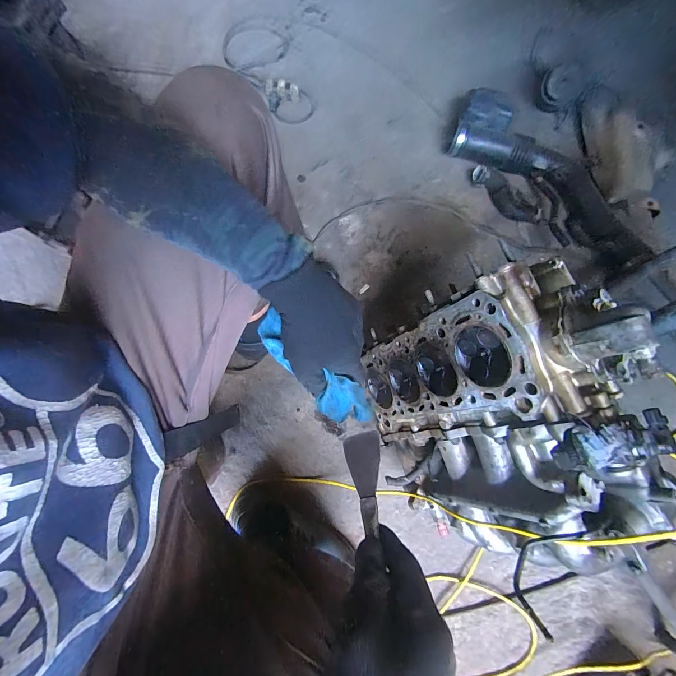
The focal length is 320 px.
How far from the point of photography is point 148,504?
0.307 m

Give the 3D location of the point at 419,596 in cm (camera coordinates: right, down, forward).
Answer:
(5.8, 18.4, 22.6)

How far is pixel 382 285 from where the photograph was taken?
77.9cm

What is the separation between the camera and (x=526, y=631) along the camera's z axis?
63.7 cm

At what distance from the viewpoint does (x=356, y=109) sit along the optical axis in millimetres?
888

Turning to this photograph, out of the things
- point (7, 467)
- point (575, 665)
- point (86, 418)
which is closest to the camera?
point (7, 467)

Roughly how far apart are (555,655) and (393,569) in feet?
2.297

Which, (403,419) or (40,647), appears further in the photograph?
(403,419)

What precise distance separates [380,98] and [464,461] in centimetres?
96.3

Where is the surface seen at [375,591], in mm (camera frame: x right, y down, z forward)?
(27, 184, 231)

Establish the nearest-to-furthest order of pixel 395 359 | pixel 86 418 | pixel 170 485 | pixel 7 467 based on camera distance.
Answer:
pixel 7 467 → pixel 86 418 → pixel 170 485 → pixel 395 359

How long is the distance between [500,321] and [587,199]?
696 millimetres

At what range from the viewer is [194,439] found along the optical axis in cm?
38.8

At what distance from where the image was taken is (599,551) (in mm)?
367

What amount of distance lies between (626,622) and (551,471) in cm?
61.6

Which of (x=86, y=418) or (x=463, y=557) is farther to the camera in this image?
(x=463, y=557)

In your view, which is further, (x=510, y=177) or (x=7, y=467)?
(x=510, y=177)

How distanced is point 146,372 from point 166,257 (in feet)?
0.418

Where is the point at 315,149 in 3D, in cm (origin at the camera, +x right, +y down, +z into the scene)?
(-5.9, -50.0, 84.4)

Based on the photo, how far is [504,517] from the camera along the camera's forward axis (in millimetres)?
430

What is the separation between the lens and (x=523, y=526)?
40.8 cm

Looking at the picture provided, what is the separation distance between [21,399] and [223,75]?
335 mm

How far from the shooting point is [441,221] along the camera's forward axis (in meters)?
0.807
